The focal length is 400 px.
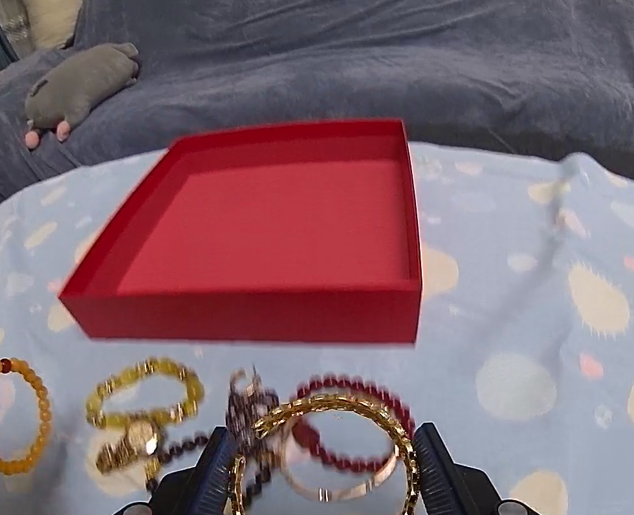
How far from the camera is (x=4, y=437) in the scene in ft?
0.674

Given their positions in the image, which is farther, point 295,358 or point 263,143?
point 263,143

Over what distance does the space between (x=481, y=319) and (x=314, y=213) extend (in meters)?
0.171

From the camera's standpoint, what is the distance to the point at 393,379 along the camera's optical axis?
0.213m

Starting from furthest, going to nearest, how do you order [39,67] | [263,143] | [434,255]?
1. [39,67]
2. [263,143]
3. [434,255]

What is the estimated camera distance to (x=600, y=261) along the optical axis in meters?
0.266

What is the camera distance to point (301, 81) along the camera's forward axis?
88.3 centimetres

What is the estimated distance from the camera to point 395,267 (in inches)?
11.13

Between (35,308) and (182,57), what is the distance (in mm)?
1194

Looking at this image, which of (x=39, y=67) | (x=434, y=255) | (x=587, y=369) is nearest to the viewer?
(x=587, y=369)

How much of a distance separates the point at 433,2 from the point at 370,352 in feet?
3.942

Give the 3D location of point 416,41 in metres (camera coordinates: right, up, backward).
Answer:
(0.279, 0.647, -1.029)

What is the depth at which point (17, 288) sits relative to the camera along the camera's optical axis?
338 mm

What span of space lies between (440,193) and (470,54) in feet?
2.818

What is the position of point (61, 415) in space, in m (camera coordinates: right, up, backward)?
(-0.177, -0.098, -0.218)

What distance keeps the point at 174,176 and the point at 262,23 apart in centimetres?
97.8

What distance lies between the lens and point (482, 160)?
1.333 feet

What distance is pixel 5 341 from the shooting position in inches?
11.16

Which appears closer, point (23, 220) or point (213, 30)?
point (23, 220)

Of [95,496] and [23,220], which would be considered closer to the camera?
[95,496]

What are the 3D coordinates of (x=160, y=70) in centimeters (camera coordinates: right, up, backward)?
(-53.9, 68.5, -123.7)

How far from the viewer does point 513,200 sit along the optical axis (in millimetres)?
341

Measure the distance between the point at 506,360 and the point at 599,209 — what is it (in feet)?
0.738
